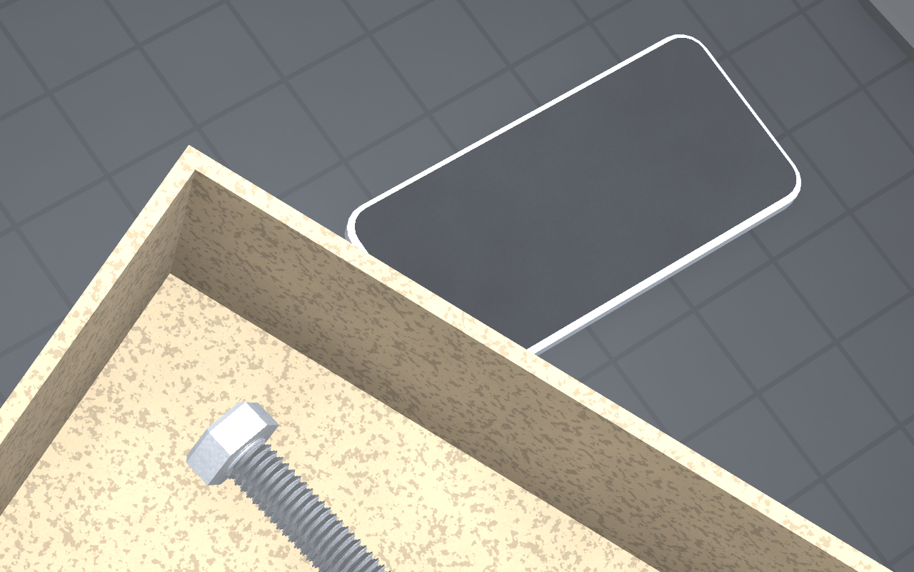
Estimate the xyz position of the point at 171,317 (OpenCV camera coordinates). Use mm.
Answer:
(-86, 9, 828)

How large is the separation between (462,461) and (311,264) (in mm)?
87

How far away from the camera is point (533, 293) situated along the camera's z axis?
84.9cm

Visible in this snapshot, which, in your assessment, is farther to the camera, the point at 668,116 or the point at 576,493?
the point at 668,116

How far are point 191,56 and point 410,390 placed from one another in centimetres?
13.6

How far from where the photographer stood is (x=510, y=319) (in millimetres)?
844

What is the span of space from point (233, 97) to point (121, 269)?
127 millimetres

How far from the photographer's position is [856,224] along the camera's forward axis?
0.890 m

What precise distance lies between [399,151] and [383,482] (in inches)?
4.42

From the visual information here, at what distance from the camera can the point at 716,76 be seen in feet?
2.929

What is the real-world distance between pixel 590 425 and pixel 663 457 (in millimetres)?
23

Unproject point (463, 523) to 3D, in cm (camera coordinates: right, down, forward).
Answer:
(0.2, 7.1, 81.9)

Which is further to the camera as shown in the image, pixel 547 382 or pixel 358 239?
pixel 358 239

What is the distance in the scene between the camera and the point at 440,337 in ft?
2.540

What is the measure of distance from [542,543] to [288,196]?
5.31 inches

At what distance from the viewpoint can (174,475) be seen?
808 millimetres

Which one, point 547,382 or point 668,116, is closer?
point 547,382

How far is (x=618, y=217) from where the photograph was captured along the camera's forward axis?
86.5 cm

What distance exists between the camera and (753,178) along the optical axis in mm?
880

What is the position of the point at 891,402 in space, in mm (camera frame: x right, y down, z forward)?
(137, 37, 867)

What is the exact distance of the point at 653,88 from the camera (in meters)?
0.887
